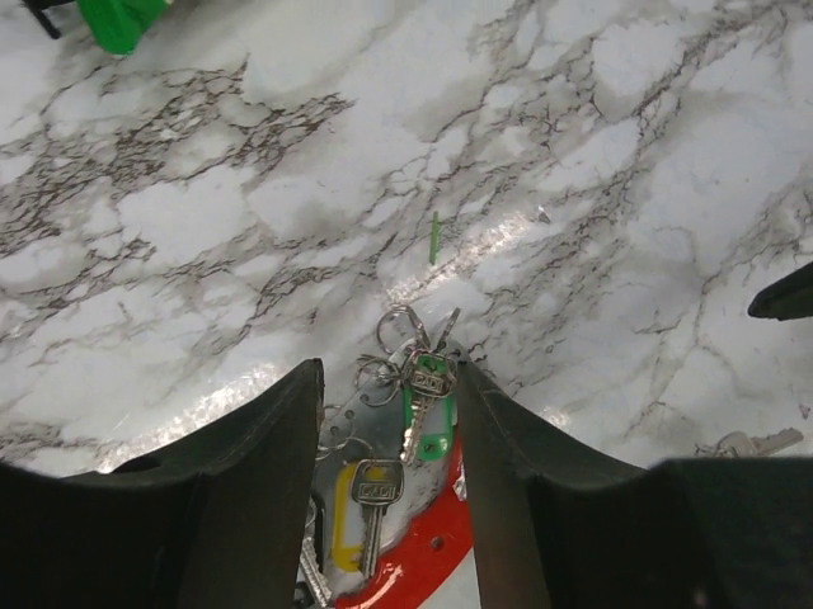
Q1. How far from the tips of my gripper is the silver key at (318, 582) (centimeters)? Leave out the unit.
A1. 12.5

